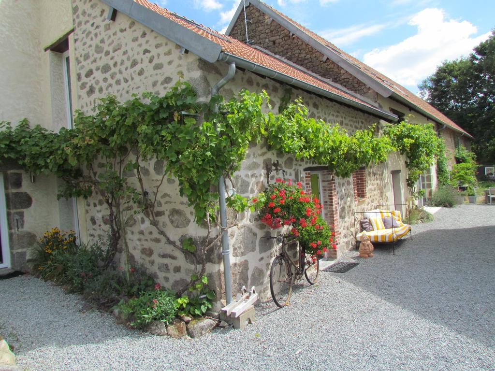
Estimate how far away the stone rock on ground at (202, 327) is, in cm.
365.4
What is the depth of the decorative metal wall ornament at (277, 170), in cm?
489.1
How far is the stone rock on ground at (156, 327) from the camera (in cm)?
361.5
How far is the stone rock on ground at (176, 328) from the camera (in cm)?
360.9
